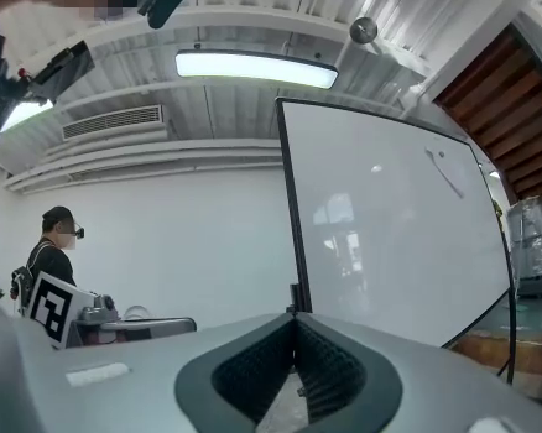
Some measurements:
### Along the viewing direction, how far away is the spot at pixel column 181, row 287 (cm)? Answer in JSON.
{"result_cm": 194.2}

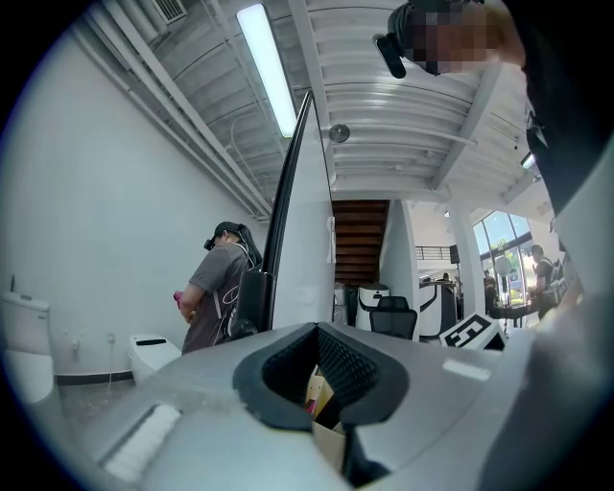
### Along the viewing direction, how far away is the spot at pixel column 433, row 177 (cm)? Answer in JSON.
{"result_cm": 170.4}

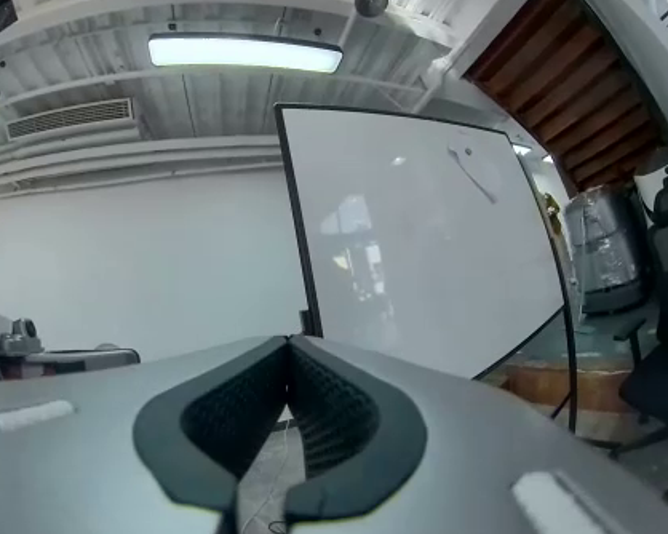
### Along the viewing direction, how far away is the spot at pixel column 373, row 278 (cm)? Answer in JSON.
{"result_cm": 61.1}

